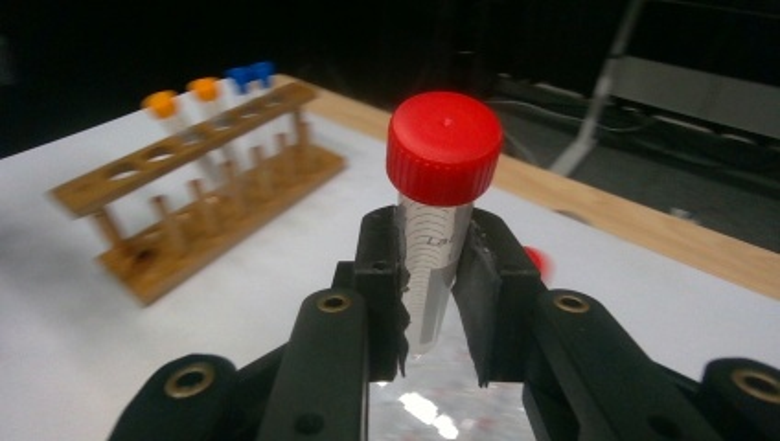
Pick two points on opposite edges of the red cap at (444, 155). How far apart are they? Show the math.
Real size ≈ 1.8 cm
Edge pixels: (444, 92), (444, 204)
Size in the image = 204 − 92 = 112 px
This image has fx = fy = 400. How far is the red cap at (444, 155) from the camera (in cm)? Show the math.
Distance = focal length × real size / size in the image = 400 × 1.8 / 112 = 6.4 cm
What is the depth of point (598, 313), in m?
0.07
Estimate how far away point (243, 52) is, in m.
1.25
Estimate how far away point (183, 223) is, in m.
0.36
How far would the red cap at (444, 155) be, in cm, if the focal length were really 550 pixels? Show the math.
Distance = focal length × real size / size in the image = 550 × 1.8 / 112 = 8.8 cm
